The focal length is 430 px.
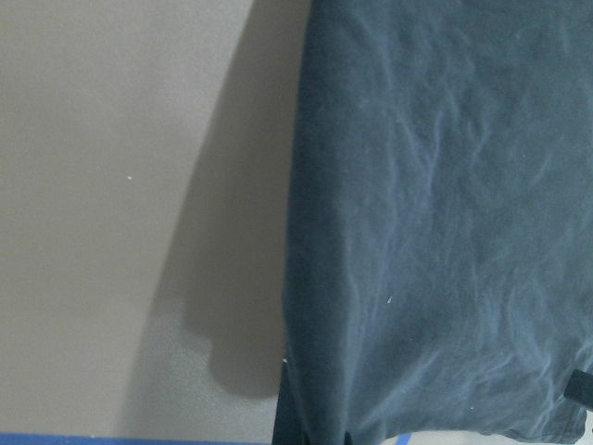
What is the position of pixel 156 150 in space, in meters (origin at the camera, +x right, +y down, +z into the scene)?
(-0.047, -0.025, 0.144)

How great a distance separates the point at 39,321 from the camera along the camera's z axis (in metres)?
0.142

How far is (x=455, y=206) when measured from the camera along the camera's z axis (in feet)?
0.705

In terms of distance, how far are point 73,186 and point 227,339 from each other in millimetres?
83

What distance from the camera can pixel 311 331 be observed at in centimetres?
14.5

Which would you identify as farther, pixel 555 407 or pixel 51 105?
pixel 555 407

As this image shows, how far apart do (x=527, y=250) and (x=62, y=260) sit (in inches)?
9.45

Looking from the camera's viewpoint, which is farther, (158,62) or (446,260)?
(446,260)

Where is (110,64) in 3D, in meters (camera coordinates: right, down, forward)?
(-0.057, -0.049, 0.132)

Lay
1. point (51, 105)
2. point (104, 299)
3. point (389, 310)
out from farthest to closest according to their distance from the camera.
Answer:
point (389, 310)
point (104, 299)
point (51, 105)

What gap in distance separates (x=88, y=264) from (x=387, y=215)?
0.388ft

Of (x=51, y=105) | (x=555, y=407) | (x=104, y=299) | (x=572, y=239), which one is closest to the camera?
(x=51, y=105)

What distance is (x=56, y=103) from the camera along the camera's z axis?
12.8 centimetres

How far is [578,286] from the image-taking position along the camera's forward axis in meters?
0.291

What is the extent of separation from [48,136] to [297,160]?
0.080m

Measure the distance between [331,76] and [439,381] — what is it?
0.180 meters

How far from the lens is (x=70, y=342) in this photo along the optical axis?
0.486 ft

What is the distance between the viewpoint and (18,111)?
12.4 centimetres

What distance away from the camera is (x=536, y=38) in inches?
8.19

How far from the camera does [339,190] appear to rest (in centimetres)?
16.2

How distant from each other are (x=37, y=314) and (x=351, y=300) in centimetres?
10.8

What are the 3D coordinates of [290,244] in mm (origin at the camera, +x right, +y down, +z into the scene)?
(-2, 7, 157)
